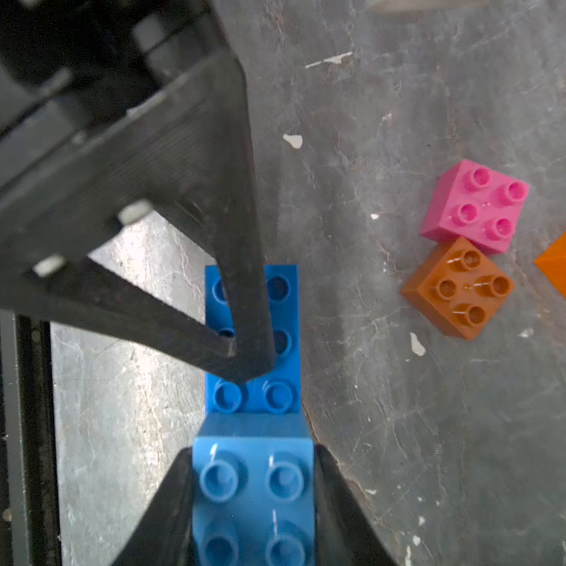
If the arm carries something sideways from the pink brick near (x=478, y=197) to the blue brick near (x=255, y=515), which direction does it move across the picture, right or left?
left
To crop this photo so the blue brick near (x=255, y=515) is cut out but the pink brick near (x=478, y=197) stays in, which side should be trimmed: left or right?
left
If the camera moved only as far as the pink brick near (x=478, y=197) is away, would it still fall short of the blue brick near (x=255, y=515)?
no
